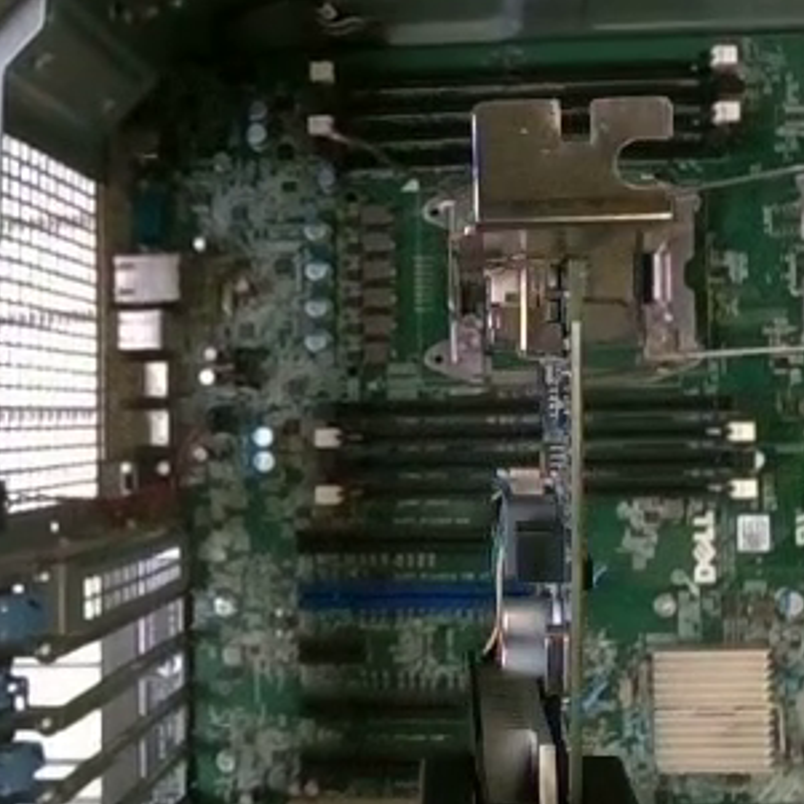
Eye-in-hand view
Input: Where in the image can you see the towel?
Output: Towel not found
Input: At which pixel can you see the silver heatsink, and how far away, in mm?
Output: <717, 706>, 377 mm
